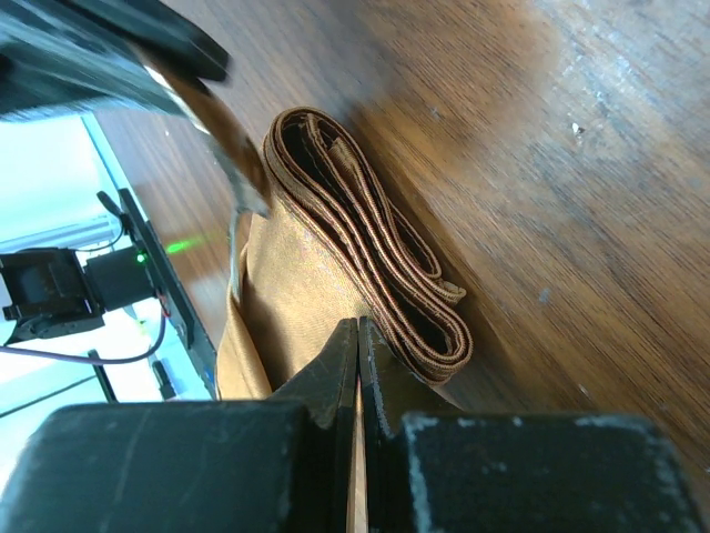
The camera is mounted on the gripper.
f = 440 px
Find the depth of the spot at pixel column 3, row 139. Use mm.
576 millimeters

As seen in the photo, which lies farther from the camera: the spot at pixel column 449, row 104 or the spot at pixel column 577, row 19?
The spot at pixel column 449, row 104

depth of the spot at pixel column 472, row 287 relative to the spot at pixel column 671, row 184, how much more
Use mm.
44 millimeters

